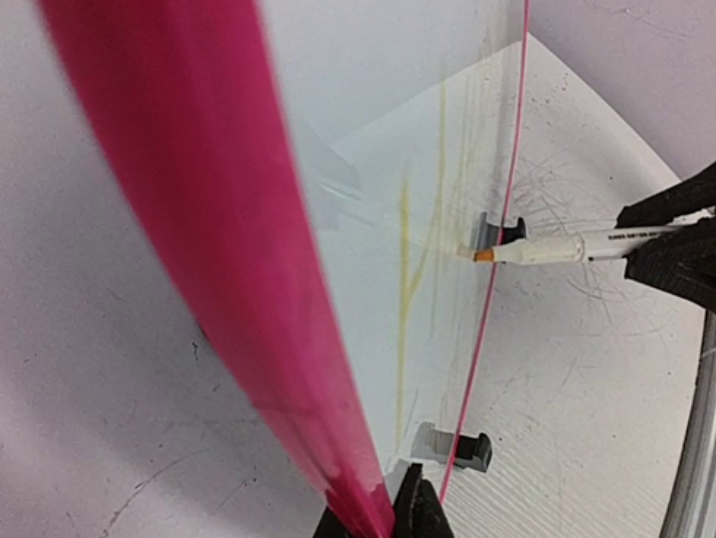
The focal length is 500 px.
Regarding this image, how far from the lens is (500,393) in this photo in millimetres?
302

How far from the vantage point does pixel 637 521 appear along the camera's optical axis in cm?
29.1

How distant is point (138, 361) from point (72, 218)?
9.1 cm

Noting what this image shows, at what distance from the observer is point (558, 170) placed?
45.1cm

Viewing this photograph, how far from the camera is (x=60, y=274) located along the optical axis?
9.11 inches

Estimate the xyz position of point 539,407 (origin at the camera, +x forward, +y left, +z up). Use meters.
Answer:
(0.308, -0.120, -0.093)

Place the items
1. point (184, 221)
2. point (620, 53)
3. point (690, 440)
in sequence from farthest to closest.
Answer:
point (620, 53) > point (690, 440) > point (184, 221)

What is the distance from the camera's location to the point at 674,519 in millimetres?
298

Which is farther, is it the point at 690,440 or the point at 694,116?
the point at 694,116

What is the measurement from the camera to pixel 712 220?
5.32 inches

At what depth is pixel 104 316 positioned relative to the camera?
23.2 centimetres

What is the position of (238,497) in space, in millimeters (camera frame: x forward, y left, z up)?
(217, 58, -109)

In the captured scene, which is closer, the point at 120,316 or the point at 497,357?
the point at 120,316

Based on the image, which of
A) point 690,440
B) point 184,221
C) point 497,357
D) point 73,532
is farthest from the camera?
point 690,440

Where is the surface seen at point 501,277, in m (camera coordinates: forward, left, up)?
(0.350, -0.104, -0.006)

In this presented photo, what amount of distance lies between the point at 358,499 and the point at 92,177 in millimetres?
266

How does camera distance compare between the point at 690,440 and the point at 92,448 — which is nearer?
the point at 92,448

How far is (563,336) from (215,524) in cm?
26.9

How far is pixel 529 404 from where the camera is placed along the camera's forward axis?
30.7 centimetres

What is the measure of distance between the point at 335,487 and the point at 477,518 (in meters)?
0.232

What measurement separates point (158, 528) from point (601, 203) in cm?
46.3

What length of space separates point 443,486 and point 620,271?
279mm

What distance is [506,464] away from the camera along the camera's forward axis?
0.915 ft
